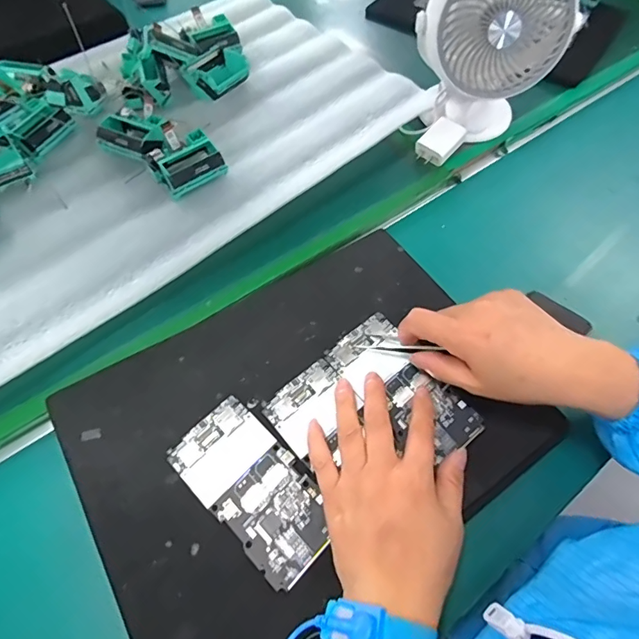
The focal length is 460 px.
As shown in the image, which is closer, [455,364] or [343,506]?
[343,506]

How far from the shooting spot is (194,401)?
0.380 metres

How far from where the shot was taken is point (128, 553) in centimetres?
32.6

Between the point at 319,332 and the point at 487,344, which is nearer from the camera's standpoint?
the point at 487,344

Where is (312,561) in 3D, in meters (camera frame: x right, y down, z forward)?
(-0.005, 0.165, 0.323)

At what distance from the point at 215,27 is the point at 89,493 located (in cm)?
59.5

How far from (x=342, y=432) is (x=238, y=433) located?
83mm

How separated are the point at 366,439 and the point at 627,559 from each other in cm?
16.2

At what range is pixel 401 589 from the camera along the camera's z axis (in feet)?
0.926

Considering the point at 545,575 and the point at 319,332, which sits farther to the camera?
the point at 319,332

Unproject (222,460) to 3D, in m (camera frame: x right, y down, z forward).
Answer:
(-0.073, 0.106, 0.355)

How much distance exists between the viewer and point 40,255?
45.9 cm

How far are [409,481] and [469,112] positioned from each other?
0.439 meters

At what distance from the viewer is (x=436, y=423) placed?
0.366 metres

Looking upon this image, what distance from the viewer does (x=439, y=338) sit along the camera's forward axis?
1.095ft

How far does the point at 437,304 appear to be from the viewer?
0.429 m

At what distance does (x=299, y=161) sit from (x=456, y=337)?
0.981ft

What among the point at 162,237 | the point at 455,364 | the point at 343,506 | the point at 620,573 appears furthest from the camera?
the point at 162,237

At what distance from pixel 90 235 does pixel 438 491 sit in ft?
1.339

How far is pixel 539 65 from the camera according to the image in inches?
18.30

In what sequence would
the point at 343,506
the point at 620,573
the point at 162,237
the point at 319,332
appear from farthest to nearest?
the point at 162,237
the point at 319,332
the point at 343,506
the point at 620,573

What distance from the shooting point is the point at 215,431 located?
36.5cm

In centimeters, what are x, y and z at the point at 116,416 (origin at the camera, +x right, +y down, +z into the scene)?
(-16.0, 7.6, 37.0)
